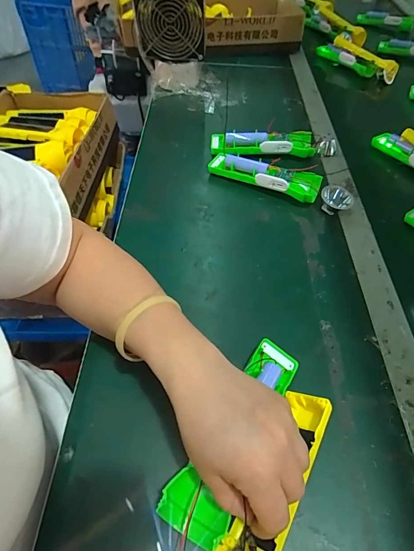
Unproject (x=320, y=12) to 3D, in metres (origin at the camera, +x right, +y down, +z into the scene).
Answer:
(0.318, -0.733, 0.958)

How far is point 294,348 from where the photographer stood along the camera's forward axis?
1.172ft

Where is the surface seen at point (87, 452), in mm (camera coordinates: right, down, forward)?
(-97, 147, 302)

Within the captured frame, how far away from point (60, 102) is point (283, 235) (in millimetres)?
572

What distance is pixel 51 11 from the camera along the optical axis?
64.46 inches

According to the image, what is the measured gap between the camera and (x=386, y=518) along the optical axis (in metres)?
0.27

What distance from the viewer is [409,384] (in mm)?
328

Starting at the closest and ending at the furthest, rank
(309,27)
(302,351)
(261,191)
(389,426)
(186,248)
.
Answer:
(389,426)
(302,351)
(186,248)
(261,191)
(309,27)

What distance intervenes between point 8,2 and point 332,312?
9.102 feet

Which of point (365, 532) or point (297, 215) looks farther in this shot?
point (297, 215)

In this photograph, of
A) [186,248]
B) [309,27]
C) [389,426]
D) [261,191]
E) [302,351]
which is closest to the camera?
[389,426]

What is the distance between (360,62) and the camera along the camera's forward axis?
770mm

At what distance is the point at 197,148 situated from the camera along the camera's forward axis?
0.58 m

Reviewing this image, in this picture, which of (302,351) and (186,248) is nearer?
(302,351)

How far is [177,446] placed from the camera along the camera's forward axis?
0.989 feet

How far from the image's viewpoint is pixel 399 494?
274mm

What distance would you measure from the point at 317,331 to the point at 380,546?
0.18 metres

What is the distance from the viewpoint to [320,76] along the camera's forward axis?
86.7 centimetres

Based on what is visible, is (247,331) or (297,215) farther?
(297,215)

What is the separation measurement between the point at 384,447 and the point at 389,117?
0.76 meters

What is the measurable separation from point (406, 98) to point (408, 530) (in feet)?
2.60

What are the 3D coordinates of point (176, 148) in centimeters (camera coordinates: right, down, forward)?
(-4.8, -20.7, 57.8)

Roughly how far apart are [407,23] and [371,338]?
1.08 m
